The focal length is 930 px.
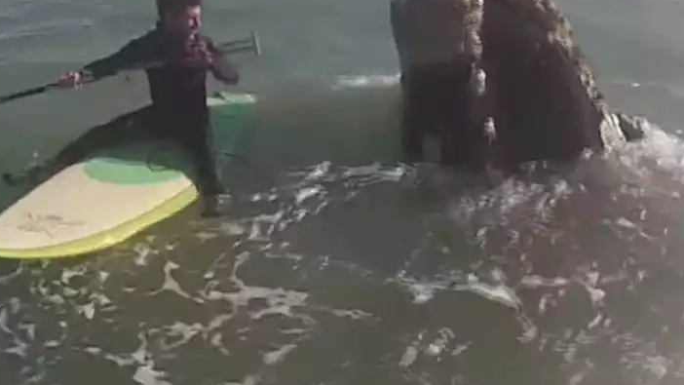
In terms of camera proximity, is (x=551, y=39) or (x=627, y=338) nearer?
(x=627, y=338)

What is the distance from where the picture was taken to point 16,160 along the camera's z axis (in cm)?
684

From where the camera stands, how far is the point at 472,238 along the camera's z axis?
6.13 metres

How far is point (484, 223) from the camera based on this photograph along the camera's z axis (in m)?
6.27

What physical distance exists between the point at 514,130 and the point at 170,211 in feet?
8.10

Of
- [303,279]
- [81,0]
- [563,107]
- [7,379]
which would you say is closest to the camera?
[7,379]

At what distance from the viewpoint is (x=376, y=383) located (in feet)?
15.7

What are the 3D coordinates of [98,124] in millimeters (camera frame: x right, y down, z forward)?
(-1863, -522, 6984)

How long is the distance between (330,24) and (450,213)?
4.76m

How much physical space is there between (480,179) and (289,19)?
4.90 meters

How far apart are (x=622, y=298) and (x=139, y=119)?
11.3ft

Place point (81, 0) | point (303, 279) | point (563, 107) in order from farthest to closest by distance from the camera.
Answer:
point (81, 0) → point (563, 107) → point (303, 279)

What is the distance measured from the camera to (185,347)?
4.96 meters

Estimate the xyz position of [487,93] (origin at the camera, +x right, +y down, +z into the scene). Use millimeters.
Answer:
(980, -675, 6360)

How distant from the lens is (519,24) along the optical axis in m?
6.35

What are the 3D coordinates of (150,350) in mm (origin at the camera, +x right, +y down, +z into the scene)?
(-1022, 842, 4926)

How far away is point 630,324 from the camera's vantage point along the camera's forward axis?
17.9 feet

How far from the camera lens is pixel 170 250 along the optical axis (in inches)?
230

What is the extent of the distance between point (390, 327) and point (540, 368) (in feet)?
2.70

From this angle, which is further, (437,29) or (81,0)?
(81,0)

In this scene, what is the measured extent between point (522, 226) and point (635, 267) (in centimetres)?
73

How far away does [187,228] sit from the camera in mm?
6078
